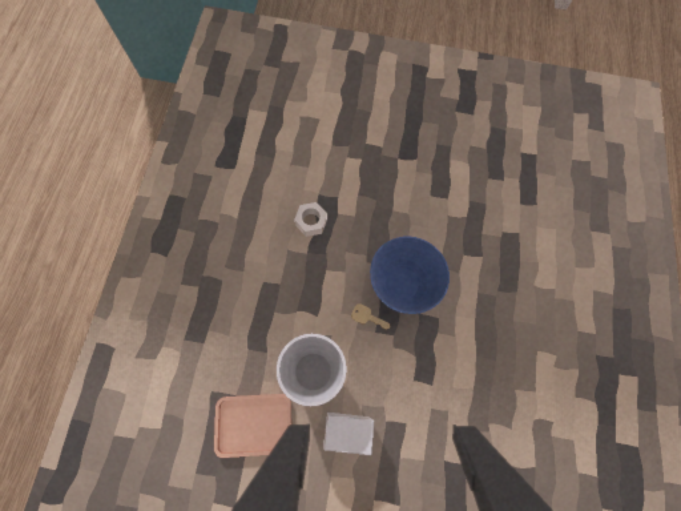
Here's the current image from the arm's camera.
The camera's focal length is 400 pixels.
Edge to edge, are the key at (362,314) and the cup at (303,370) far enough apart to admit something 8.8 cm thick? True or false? false
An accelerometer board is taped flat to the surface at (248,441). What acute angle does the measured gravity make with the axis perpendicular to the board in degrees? 0 degrees
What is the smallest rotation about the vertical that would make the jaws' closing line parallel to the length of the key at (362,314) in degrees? 25 degrees
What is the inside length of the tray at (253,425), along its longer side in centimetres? 7.9 cm
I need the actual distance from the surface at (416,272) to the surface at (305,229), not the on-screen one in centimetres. 15.8 cm
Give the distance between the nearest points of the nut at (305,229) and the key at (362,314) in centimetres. 10.9 cm
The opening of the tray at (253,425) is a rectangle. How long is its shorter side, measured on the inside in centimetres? 5.7 cm
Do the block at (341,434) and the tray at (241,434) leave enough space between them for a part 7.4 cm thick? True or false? false
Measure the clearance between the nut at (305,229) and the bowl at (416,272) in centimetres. 8.4 cm
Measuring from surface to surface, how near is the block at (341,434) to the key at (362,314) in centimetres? 10.7 cm
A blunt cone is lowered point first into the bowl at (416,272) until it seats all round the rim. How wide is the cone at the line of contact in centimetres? 9.3 cm
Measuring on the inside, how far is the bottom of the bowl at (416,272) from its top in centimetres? 4.9 cm
